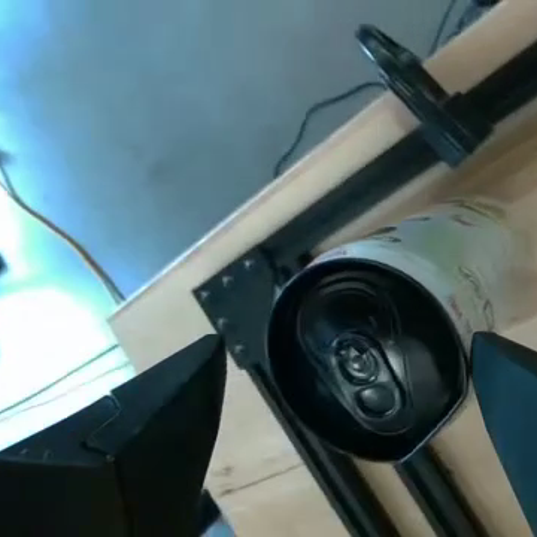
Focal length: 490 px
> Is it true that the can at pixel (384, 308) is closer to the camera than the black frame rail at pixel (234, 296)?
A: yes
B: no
A
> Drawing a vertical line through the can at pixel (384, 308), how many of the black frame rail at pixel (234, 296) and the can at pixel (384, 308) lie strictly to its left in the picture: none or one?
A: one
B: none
A
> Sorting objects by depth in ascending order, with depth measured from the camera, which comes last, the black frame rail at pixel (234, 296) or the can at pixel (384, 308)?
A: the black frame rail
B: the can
A
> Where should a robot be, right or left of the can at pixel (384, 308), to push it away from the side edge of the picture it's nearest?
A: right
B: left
A
